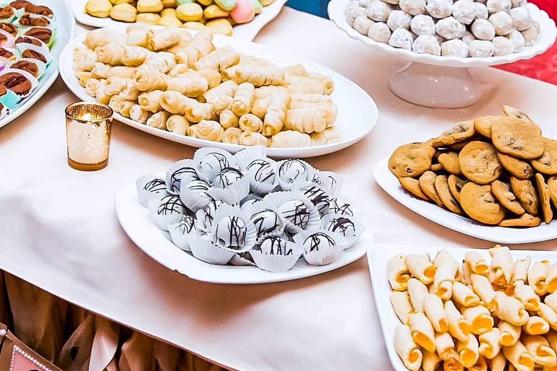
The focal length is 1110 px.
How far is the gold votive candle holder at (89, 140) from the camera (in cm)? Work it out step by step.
Endpoints: (89, 103), (89, 171)
Real span ≈ 8.4 cm
Apparent span = 171 - 103 = 68 px
Depth = focal length * real span / apparent span = 1110 * 8.4 / 68 = 137.1 cm
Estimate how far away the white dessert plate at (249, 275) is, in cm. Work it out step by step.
Endpoints: (115, 202), (362, 256)
Real span ≈ 27.6 cm
Apparent span = sqrt((362 - 115)^2 + (256 - 202)^2) = 253 px
Depth = focal length * real span / apparent span = 1110 * 27.6 / 253 = 121.1 cm
